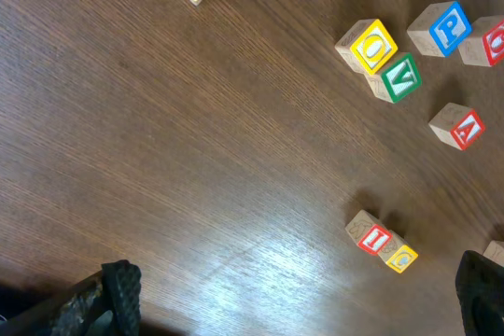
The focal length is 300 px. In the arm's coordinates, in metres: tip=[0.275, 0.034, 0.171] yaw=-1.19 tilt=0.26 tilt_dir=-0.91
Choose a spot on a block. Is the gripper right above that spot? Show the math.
Block: at (457, 125)
Going straight down, the gripper lands at: (235, 128)
Offset right in the image ≈ 0.201 m
Offset up in the image ≈ 0.000 m
Image right, in the arm's axes = (cos(yaw), sin(yaw)) = (cos(-1.19), sin(-1.19)) = (0.372, -0.928)
Image up, in the arm's axes = (-sin(yaw), cos(yaw)) = (0.928, 0.372)
Move = offset right × image right + offset up × image up = 0.201 × (0.372, -0.928) + 0.000 × (0.928, 0.372) = (0.075, -0.187) m
Goal = tip + move = (0.275, 0.034) + (0.075, -0.187) = (0.350, -0.153) m
Length of the move = √(0.075² + (-0.187)²) = 0.201 m
Lined up (within 0.02 m)? 0.201 ≥ 0.02, so no
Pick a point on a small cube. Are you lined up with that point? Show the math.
Small cube: at (441, 28)
Going straight down, the gripper lands at: (235, 128)
Offset right in the image ≈ 0.162 m
Offset up in the image ≈ 0.081 m
Image right, in the arm's axes = (cos(yaw), sin(yaw)) = (cos(-1.19), sin(-1.19)) = (0.372, -0.928)
Image up, in the arm's axes = (-sin(yaw), cos(yaw)) = (0.928, 0.372)
Move = offset right × image right + offset up × image up = 0.162 × (0.372, -0.928) + 0.081 × (0.928, 0.372) = (0.135, -0.120) m
Goal = tip + move = (0.275, 0.034) + (0.135, -0.120) = (0.410, -0.086) m
Length of the move = √(0.135² + (-0.120)²) = 0.181 m
Lined up (within 0.02 m)? 0.181 ≥ 0.02, so no
